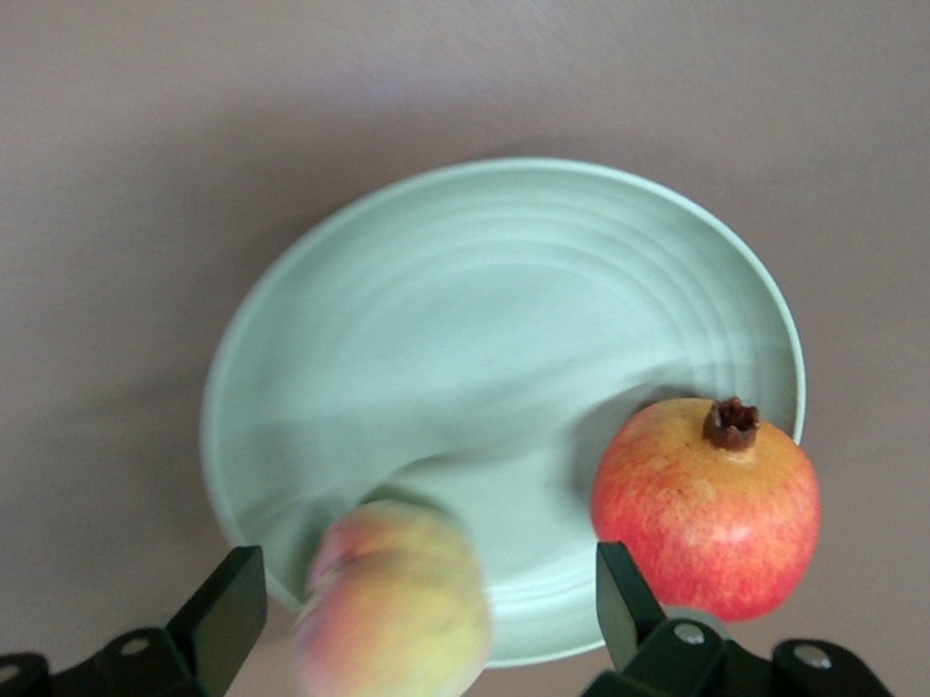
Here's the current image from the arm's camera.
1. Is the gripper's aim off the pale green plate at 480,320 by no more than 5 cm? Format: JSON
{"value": false}
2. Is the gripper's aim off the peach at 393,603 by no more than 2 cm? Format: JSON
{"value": false}
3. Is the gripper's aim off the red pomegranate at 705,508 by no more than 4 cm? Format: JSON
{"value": false}
